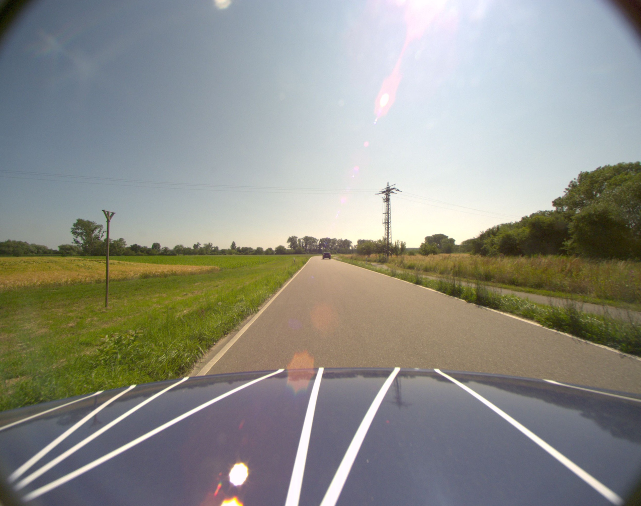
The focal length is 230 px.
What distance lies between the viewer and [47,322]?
8.03 m

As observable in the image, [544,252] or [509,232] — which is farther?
[509,232]

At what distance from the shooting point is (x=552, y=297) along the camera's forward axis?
794 cm

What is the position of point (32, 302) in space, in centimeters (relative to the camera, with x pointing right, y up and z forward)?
(-1371, -220, 1066)

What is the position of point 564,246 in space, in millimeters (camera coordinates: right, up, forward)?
(34593, 1251, 32116)

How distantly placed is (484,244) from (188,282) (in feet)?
205

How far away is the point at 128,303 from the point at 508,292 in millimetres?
17360

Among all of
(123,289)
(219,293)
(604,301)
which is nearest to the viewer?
(604,301)

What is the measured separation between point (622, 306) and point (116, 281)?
25934 mm

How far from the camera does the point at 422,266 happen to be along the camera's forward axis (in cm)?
2005

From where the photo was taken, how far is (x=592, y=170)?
4335 cm

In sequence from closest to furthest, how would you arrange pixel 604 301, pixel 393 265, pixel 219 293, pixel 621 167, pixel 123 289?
1. pixel 604 301
2. pixel 219 293
3. pixel 123 289
4. pixel 393 265
5. pixel 621 167

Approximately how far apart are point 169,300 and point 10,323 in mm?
4802

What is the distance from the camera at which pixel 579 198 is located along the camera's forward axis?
1614 inches

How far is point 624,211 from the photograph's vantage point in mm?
29167

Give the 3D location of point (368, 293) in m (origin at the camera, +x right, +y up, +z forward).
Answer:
(1.80, -1.48, 8.70)

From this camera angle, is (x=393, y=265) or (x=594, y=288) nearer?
(x=594, y=288)

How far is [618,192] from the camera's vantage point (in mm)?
29217

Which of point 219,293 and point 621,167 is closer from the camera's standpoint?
point 219,293

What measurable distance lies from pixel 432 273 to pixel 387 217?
80.4 feet

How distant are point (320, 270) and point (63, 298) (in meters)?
15.6

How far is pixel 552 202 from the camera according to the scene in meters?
45.8

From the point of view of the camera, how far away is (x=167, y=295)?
41.3ft
